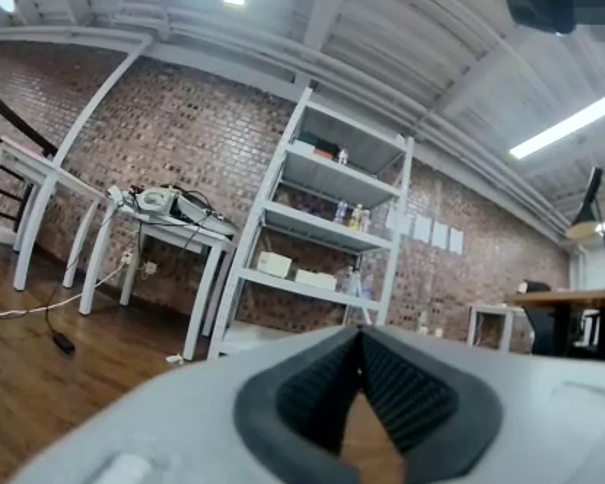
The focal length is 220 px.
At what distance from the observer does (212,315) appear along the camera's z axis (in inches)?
63.81

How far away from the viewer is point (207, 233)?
3.979 ft

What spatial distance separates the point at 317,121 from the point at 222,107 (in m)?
1.017

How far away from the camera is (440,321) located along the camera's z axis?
1.989 m

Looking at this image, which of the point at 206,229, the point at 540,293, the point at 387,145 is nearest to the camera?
the point at 540,293

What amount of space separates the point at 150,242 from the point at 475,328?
3352mm

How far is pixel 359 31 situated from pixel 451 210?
2189 mm

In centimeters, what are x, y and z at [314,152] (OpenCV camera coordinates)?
(6.5, -59.4, 138.7)

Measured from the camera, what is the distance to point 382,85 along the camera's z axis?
64.44 inches

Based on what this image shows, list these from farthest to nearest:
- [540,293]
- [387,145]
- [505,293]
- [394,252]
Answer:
[505,293] > [387,145] > [394,252] > [540,293]

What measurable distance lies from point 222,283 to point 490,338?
3.056 m

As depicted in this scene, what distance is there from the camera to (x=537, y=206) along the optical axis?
2065 millimetres

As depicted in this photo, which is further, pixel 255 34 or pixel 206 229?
pixel 255 34

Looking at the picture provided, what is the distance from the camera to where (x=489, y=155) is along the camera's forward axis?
1.747 m

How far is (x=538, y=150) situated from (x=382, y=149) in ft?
7.730

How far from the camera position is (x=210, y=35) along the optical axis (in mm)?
1613

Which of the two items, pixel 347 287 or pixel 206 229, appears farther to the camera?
pixel 347 287

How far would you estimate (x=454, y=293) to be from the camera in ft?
6.749

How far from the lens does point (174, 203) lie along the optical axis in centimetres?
123.3

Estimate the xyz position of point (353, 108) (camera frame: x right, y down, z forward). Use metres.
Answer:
(0.545, -1.543, 2.212)

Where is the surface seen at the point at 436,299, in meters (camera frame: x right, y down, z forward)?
(1.371, 0.639, 2.009)

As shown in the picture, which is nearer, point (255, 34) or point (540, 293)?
point (540, 293)

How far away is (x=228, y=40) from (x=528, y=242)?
4.920 meters
